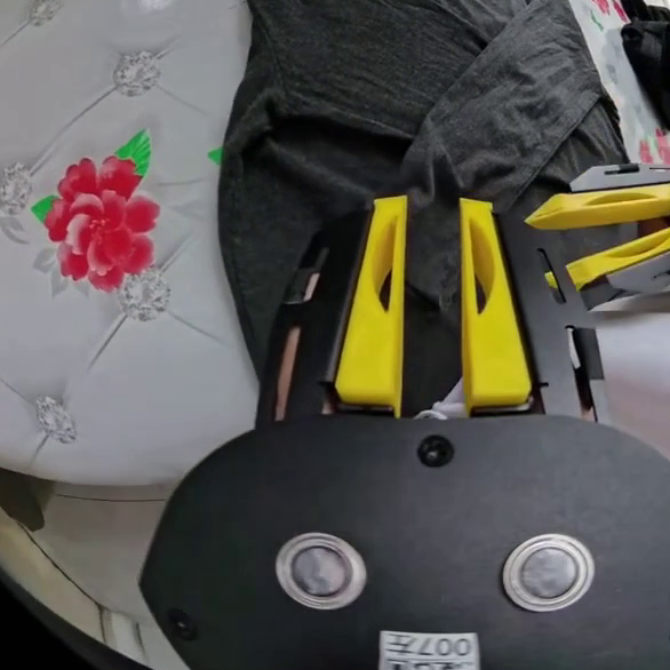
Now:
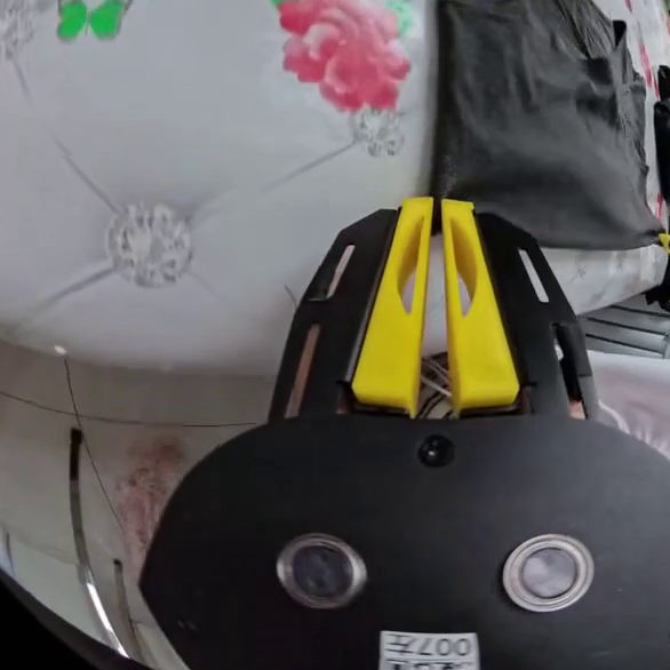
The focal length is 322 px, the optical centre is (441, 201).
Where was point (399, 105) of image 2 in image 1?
[156, 257]
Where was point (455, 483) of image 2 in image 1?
on the gripper
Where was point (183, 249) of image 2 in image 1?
[69, 421]
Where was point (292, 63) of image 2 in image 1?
[66, 268]
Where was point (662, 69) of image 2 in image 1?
out of view
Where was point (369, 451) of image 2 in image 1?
on the gripper
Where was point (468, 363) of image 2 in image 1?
moved
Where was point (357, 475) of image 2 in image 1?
on the gripper
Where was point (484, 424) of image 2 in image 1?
on the gripper
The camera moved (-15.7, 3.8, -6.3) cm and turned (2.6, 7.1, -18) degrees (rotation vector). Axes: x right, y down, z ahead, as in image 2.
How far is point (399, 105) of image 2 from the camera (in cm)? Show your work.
Same point in image 1: (156, 257)
Lens distortion: too large to triangulate
Depth ≈ 18.1 cm
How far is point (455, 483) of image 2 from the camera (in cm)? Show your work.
Same point in image 1: it moves with the camera, so can't triangulate
Depth ≈ 4.1 cm
